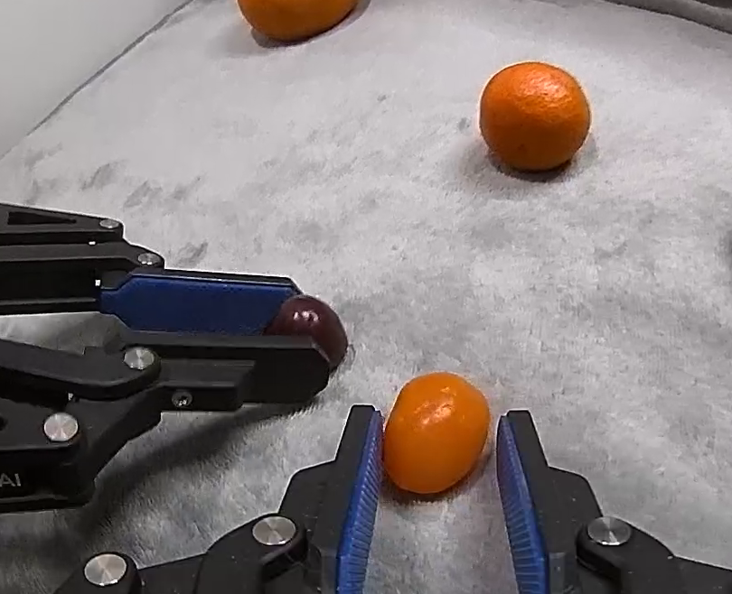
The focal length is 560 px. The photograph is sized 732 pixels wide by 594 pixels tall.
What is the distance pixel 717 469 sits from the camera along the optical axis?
0.340ft

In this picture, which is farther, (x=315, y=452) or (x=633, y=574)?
(x=315, y=452)

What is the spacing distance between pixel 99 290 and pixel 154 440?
1.81 inches

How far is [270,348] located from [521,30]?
0.194m

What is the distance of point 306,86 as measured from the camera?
25.4 centimetres

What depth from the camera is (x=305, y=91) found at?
0.251 metres

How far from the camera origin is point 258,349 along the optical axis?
0.439 ft

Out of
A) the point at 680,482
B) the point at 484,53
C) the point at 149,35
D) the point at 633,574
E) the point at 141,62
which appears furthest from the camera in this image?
the point at 149,35

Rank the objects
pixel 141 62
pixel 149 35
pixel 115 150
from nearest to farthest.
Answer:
pixel 115 150 → pixel 141 62 → pixel 149 35

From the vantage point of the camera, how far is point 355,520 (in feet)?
0.281

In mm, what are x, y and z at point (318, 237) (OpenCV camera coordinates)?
(-16, -20, 188)

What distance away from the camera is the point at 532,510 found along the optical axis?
0.085 m

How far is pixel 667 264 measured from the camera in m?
0.140

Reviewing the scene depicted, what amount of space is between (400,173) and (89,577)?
0.532 feet

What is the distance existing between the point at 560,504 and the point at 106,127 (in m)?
0.320

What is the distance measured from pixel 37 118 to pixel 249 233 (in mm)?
288

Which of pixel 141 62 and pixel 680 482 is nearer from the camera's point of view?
pixel 680 482

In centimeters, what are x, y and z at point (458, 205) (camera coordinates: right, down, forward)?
(3.0, -3.0, 17.7)

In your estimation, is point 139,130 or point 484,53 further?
point 139,130

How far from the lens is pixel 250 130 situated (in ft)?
0.800

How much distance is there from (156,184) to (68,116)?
0.171 metres

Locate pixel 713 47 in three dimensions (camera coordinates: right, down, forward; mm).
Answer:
(149, -110, 190)

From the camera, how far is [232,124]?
0.831 feet
